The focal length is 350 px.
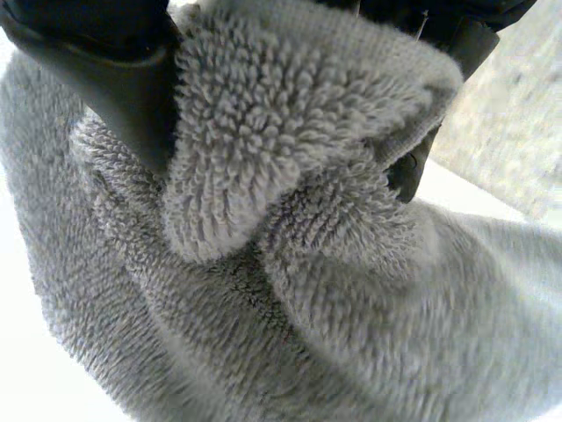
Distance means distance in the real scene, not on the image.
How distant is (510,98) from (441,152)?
112 mm

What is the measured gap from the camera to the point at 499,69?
1.534 feet

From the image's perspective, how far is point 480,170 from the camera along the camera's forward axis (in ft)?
1.656

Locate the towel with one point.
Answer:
(290, 290)

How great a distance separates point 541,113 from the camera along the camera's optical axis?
0.448m

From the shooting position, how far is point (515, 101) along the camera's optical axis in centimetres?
46.3

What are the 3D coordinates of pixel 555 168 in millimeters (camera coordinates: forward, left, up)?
(450, -364, 52)

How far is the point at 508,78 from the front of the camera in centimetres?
46.2

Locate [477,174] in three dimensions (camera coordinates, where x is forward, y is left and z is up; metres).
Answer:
(0.508, -0.295, 0.050)

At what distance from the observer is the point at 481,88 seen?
485 mm

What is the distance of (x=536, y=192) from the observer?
46.7 centimetres

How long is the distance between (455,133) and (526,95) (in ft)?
0.316

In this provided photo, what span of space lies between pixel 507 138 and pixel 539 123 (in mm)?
38

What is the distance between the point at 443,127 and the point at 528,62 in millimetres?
126

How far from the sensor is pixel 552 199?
18.00 inches
